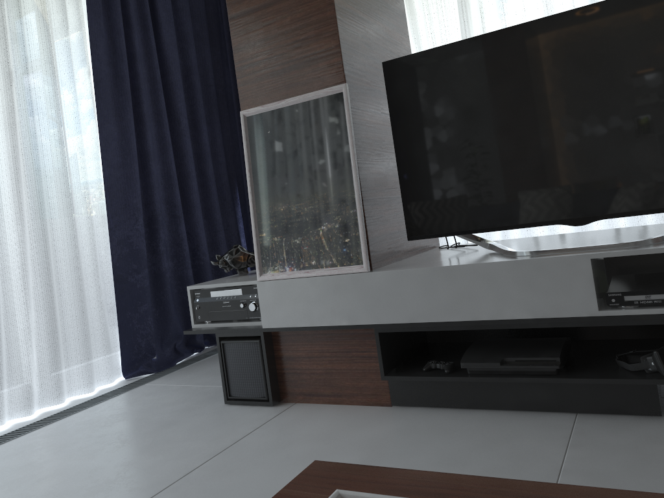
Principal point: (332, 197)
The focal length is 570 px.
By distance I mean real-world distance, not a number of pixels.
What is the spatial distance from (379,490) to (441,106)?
157cm

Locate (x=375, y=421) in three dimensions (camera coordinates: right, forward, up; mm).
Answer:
(151, 1982, -773)

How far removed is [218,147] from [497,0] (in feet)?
6.75

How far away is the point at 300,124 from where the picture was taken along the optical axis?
7.33 feet

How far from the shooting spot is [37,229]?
2801 mm

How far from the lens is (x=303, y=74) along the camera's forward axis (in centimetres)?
223

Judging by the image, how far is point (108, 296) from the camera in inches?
124

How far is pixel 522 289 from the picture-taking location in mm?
1809

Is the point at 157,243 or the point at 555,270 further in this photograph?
the point at 157,243

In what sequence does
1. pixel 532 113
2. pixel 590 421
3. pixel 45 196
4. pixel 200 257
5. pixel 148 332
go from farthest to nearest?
pixel 200 257 → pixel 148 332 → pixel 45 196 → pixel 532 113 → pixel 590 421

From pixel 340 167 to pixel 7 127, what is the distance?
169 cm

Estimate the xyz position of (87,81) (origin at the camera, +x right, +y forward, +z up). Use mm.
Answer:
(-1347, 3159, 643)

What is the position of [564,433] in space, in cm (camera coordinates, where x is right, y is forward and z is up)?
(68, 167, -69)

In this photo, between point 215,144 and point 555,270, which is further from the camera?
point 215,144

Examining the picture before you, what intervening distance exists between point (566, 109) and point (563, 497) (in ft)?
4.85

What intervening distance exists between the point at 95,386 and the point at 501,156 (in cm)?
234

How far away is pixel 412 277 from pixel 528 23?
961 millimetres

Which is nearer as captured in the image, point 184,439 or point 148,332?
point 184,439

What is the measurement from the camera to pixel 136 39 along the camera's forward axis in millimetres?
3485

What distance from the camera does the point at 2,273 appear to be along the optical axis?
2.66m

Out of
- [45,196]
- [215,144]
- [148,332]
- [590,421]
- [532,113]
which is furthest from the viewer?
[215,144]

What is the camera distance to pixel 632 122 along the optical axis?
1.83 m

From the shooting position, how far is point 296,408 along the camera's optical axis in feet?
7.32
